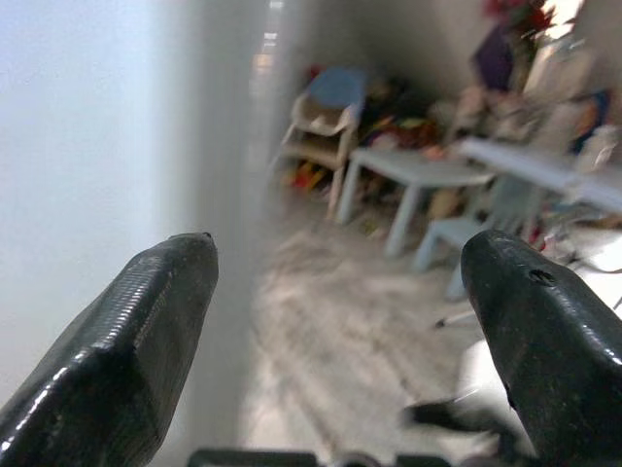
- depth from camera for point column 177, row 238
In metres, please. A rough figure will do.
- 0.09 m
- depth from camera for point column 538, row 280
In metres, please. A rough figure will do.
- 0.07 m
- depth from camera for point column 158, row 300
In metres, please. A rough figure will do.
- 0.07 m
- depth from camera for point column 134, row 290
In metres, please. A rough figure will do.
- 0.07 m
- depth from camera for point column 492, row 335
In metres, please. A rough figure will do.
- 0.09 m
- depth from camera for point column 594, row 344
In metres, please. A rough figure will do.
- 0.06 m
